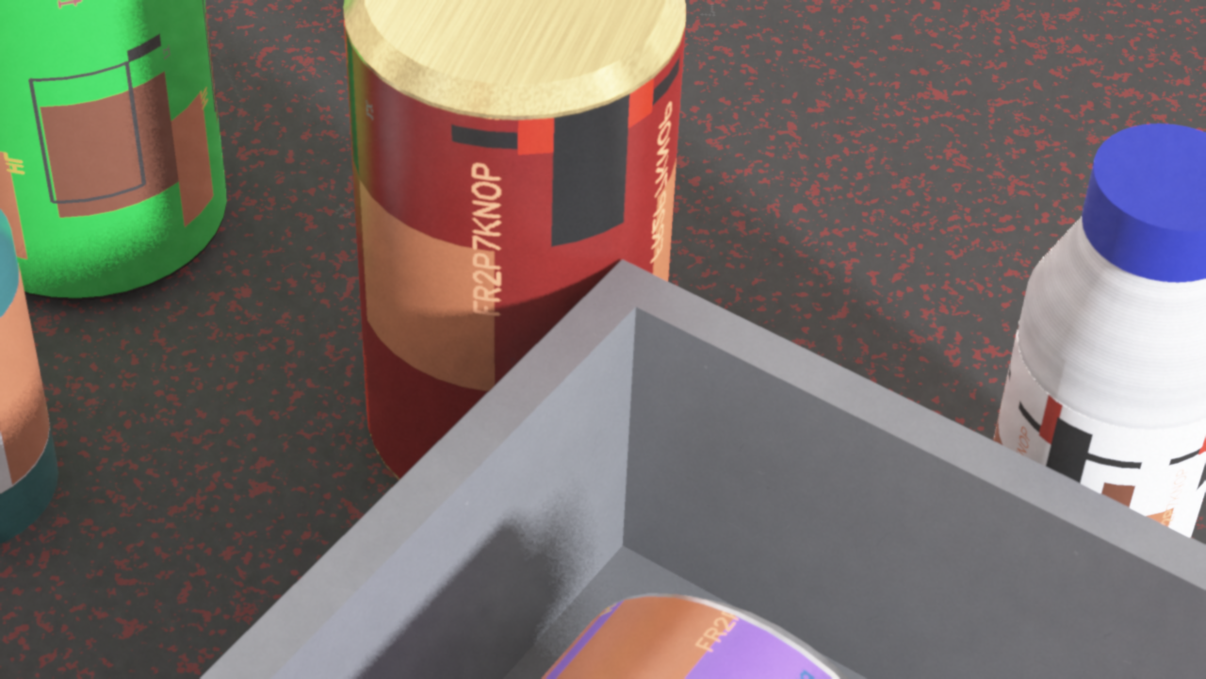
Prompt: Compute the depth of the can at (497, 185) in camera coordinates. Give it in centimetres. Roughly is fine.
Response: The camera is 45 cm from the can at (497, 185).

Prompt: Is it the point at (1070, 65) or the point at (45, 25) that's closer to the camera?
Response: The point at (45, 25) is in front.

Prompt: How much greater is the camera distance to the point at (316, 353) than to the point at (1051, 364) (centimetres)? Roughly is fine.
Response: Close to 10 cm.

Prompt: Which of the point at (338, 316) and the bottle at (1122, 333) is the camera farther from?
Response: The point at (338, 316), I'd say.

